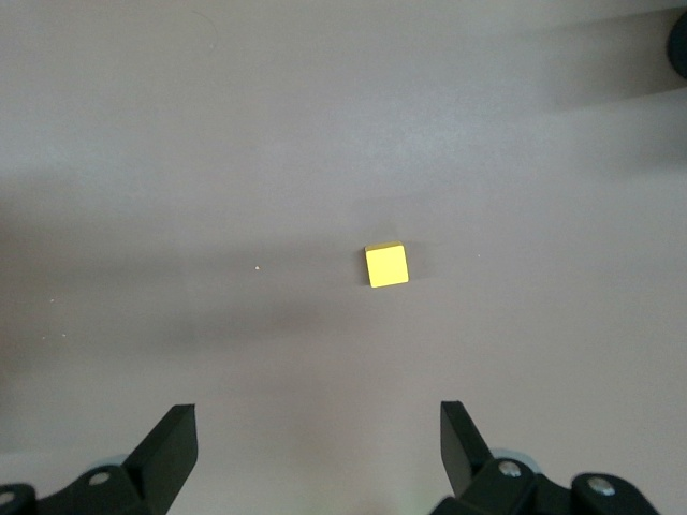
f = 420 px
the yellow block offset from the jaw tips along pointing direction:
38 cm
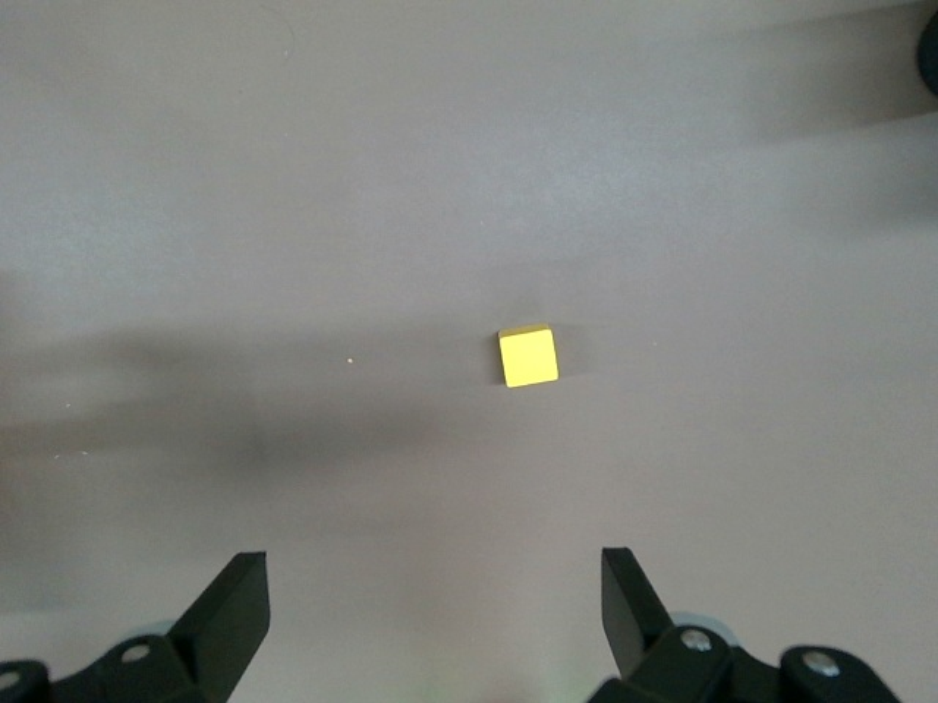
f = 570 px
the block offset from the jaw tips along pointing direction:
38 cm
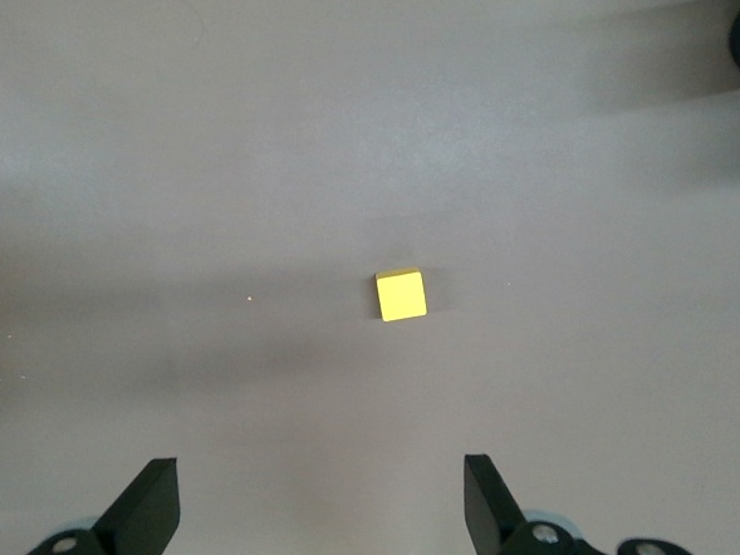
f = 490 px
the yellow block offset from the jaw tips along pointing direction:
38 cm
